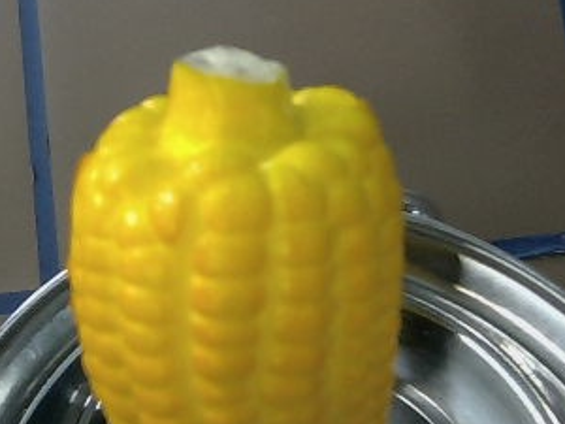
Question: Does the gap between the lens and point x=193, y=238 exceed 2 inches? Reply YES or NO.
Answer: YES

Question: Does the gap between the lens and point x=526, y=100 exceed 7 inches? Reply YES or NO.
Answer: YES

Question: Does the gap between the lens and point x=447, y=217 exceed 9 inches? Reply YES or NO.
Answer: YES

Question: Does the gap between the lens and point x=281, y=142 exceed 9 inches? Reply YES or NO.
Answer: NO

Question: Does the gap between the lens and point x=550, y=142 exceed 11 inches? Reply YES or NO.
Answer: YES

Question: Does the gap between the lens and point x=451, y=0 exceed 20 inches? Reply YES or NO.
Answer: NO

